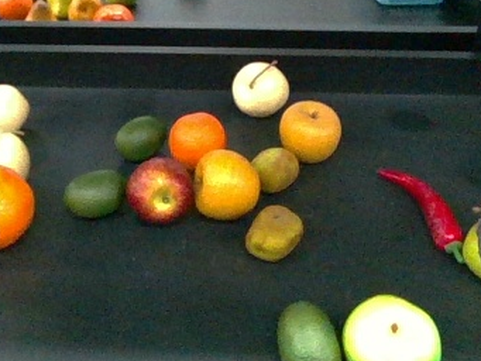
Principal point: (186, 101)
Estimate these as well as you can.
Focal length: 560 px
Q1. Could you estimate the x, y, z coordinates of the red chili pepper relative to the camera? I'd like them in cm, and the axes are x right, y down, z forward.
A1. 30.1, 13.1, 70.5

